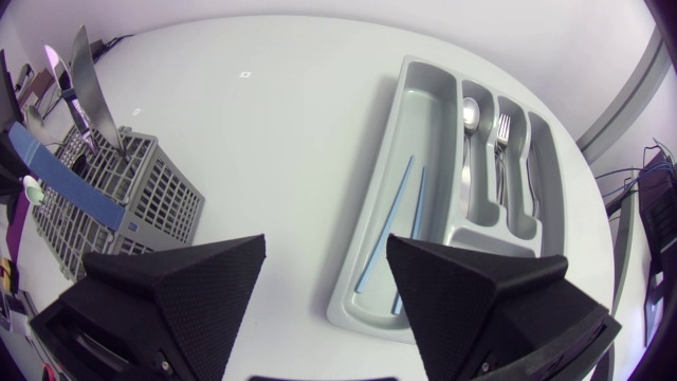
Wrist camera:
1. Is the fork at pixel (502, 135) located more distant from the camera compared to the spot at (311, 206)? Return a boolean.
True
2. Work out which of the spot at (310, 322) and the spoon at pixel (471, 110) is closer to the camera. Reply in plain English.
Going with the spot at (310, 322).
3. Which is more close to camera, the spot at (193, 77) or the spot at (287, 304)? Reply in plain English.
Looks like the spot at (287, 304).
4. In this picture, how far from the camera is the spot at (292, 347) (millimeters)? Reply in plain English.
191 mm from the camera.
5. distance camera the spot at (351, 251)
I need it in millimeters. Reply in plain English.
201 mm.
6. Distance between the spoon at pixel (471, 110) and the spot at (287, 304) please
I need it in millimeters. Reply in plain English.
Around 360 mm.
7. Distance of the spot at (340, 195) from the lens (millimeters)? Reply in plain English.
The spot at (340, 195) sits about 270 mm away.
